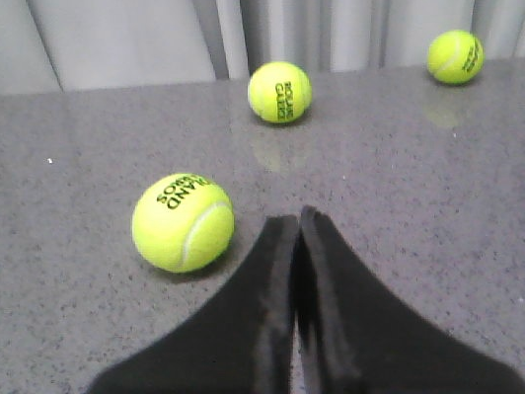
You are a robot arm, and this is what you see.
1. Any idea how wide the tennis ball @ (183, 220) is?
6.7 cm
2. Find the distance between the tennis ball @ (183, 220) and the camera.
31.5 cm
